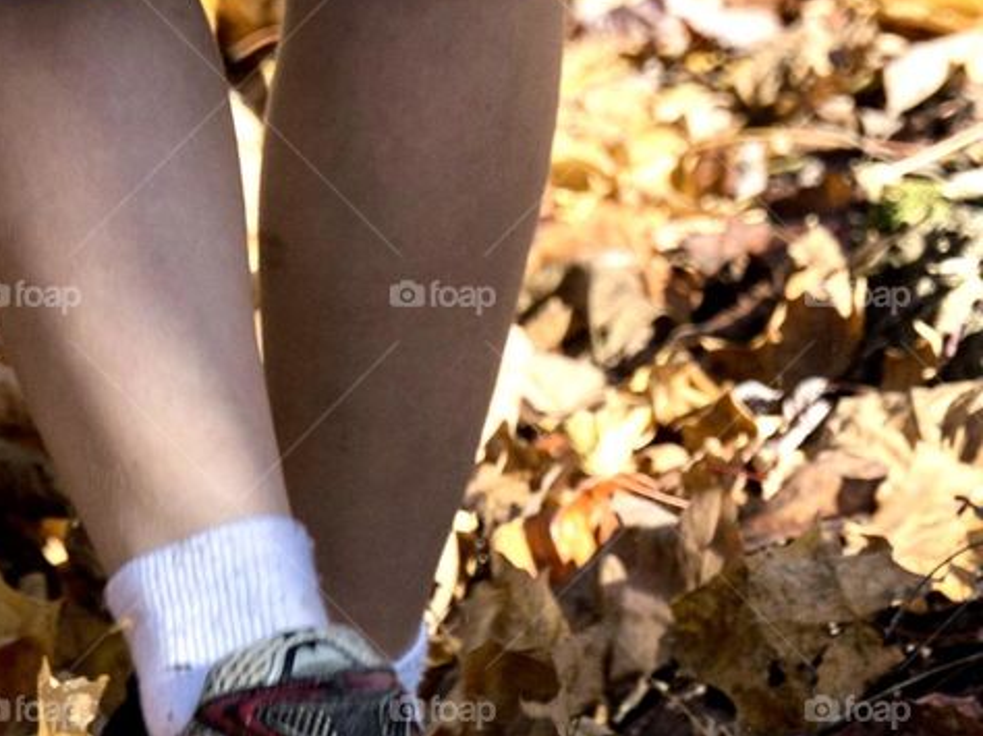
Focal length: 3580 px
Of the two, point 784,656 and point 820,370, the one nearest the camera is point 784,656.
As the crow flies, point 820,370 to the white ankle sock at pixel 210,608 is 58.8 centimeters.
From where the picture was taken, the white ankle sock at pixel 210,608 is about 114.5 centimeters away.
In camera coordinates, point 54,276 has a depth of 115.4 centimeters.
From where the picture was taken, point 27,150 is about 115.2 centimeters away.
